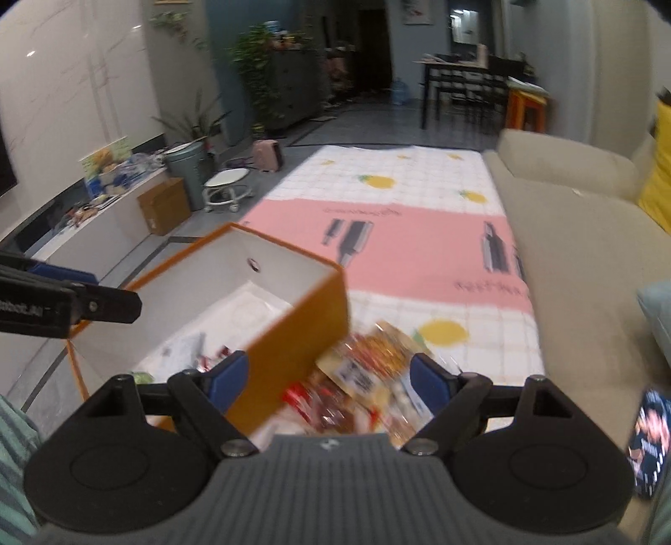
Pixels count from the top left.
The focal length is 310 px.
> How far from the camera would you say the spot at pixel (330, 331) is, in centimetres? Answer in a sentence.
From the lens, the spot at pixel (330, 331) is about 36.2 centimetres away.
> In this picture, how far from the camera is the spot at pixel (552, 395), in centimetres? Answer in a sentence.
From where the picture was taken, the spot at pixel (552, 395) is about 6.9 centimetres away.
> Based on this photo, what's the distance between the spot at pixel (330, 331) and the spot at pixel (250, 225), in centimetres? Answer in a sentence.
distance from the spot at pixel (330, 331) to the spot at pixel (250, 225) is roughly 41.2 centimetres
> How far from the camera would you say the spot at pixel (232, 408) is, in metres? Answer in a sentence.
The z-distance from the camera to the spot at pixel (232, 408) is 0.274 metres.
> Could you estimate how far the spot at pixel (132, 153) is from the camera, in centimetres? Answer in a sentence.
Along the camera's viewing axis, the spot at pixel (132, 153) is 161.6 centimetres out.
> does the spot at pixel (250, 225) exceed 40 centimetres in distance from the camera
yes
